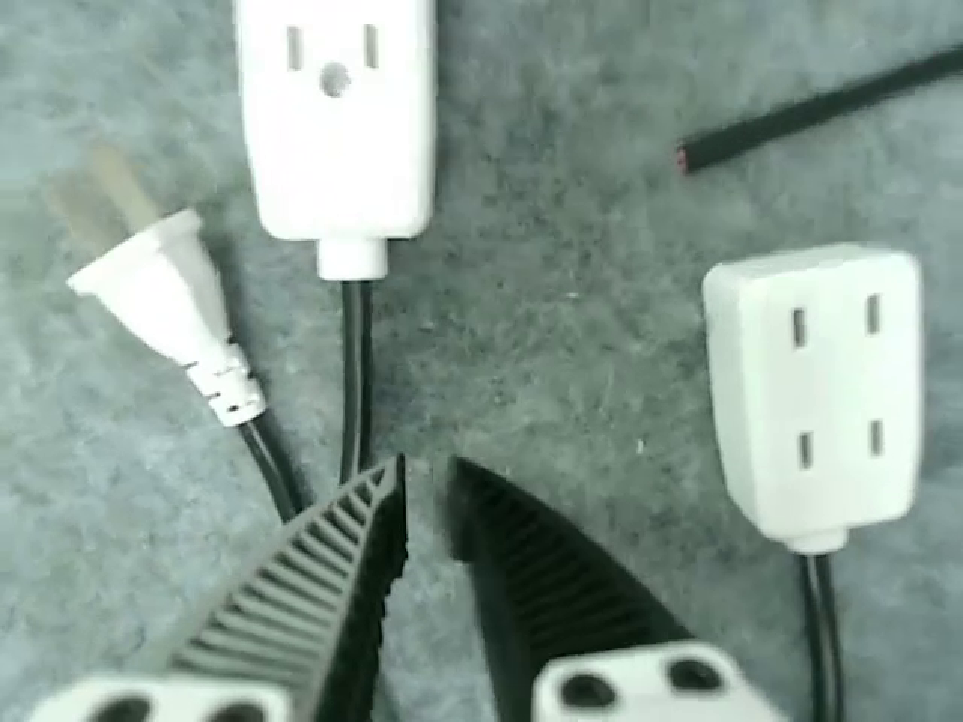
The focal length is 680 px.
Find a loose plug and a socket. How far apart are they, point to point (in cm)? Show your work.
Loose plug: at (160, 279), depth ≈ 10.9 cm
Socket: at (336, 113), depth ≈ 10.0 cm
Difference across the image ≈ 3.8 cm
Depth difference = 10.9 − 10.0 = 0.9 cm
Straight-line distance = √(difference across the image² + depth difference²) = √(3.8² + 0.9²) = 3.9 cm
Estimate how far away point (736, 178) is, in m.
0.119
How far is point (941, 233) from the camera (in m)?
0.121
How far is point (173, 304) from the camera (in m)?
0.111
